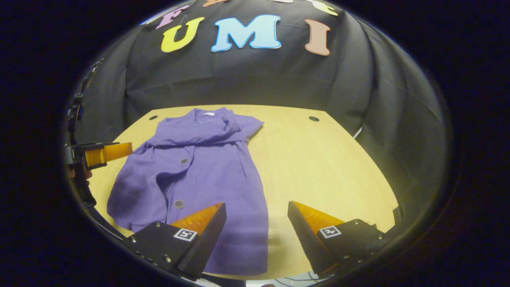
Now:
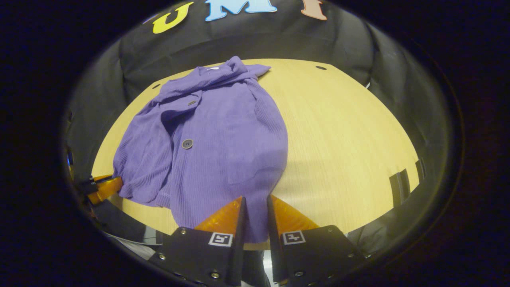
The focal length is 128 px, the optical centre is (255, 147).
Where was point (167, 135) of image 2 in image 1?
[161, 192]
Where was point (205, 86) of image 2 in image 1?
[198, 143]
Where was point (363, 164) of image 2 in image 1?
hidden
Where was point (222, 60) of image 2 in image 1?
[220, 101]
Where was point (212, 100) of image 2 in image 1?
[203, 162]
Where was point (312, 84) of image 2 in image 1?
[301, 145]
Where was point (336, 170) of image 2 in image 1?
hidden
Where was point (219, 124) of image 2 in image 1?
[208, 193]
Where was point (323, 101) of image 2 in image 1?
[308, 168]
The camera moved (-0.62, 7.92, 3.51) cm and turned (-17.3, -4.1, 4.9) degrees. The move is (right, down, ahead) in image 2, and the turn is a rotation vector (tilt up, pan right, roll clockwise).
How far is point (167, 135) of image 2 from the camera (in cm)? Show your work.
Match in image 1: (161, 192)
Lens distortion: too large to triangulate
Depth by eye ≈ 17.4 cm
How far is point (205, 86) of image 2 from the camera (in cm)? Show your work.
Match in image 1: (198, 143)
Lens distortion: too large to triangulate
Depth by eye ≈ 27.2 cm
